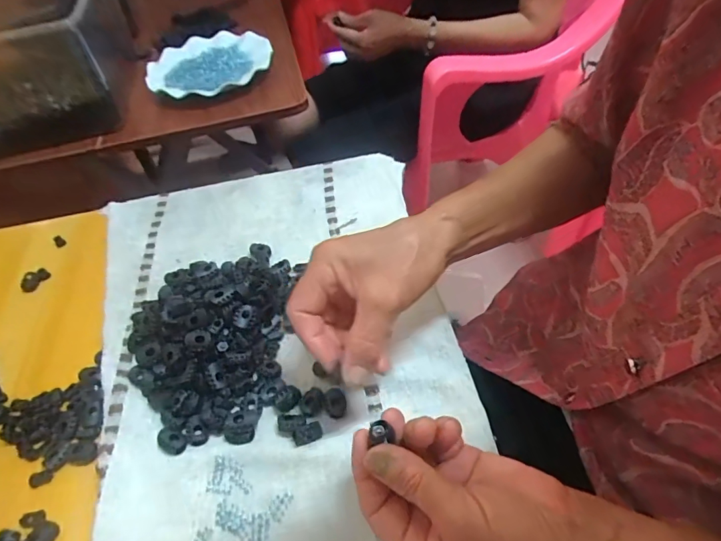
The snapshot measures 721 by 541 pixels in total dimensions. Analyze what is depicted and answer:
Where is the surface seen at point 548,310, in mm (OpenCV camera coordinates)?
(174, 37, 413)

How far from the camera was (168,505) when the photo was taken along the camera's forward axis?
309 mm

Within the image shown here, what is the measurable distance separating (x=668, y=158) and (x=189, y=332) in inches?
13.91

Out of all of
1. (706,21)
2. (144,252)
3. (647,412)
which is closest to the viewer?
(706,21)

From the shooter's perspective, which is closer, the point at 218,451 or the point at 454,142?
the point at 218,451

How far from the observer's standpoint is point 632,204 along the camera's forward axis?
273 millimetres

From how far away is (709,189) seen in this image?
0.712 feet

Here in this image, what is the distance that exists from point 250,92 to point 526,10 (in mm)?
465

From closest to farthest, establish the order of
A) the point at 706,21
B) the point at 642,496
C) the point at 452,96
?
the point at 706,21
the point at 642,496
the point at 452,96

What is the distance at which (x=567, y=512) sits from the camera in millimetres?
236

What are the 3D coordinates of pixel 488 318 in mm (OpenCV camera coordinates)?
(139, 53, 487)

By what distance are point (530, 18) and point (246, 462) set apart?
773 millimetres

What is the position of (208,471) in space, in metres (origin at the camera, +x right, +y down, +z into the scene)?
(-0.111, 0.146, 0.324)

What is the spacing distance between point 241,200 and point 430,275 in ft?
1.03

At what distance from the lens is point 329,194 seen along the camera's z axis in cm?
51.7

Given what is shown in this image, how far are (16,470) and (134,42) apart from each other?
737 mm

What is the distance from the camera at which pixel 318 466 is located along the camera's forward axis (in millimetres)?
320

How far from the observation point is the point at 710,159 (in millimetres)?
218

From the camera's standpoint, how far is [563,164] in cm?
35.8

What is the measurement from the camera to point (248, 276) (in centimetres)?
42.0

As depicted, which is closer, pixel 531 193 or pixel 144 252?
pixel 531 193

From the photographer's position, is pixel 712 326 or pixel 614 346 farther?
pixel 614 346

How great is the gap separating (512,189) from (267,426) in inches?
10.47
